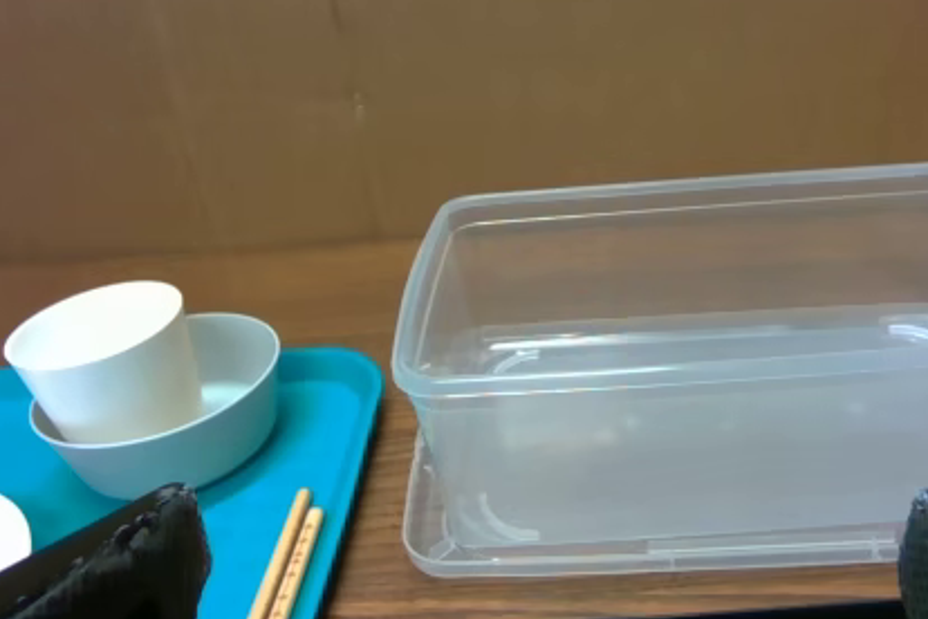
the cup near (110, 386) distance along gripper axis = 20.4 cm
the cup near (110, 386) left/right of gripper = left
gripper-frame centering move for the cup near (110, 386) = left: 20.3 cm / down: 11.9 cm
